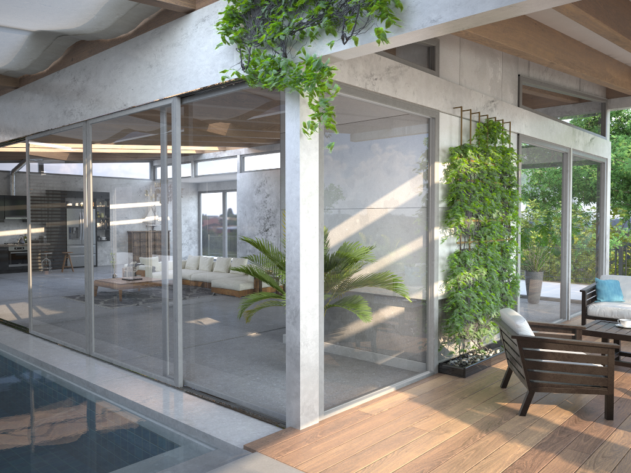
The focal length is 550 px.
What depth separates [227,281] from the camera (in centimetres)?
475

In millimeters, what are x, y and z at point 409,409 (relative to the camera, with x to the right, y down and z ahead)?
(774, 1424, 4502)

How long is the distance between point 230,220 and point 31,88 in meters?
4.47

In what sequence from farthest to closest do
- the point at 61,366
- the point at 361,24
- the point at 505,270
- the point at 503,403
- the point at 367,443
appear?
the point at 505,270 → the point at 61,366 → the point at 503,403 → the point at 367,443 → the point at 361,24

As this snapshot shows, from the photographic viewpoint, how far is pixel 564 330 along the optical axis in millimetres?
5000

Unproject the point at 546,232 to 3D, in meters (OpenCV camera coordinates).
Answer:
(3.30, -0.06, 7.82)

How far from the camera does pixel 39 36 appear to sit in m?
6.15

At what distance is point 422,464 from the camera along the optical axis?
3495 millimetres

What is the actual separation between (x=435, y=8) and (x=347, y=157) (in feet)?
4.96

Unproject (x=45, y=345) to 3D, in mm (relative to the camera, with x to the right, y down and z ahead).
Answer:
(-3407, 1379, 6890)

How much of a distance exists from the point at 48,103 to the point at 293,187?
15.0 feet

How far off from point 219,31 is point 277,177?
49.0 inches

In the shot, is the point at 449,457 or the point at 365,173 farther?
the point at 365,173

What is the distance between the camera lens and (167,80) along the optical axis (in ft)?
16.8

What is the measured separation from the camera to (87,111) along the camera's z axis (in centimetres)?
624

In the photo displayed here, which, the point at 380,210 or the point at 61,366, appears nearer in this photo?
the point at 380,210

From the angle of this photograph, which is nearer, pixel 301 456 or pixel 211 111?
pixel 301 456

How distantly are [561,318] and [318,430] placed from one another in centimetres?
571

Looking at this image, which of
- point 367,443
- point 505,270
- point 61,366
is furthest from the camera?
point 505,270

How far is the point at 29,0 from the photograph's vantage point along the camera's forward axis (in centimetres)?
469

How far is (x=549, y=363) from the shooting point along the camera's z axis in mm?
4300

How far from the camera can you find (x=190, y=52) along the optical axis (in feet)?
16.0

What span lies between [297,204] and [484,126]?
2.71 meters
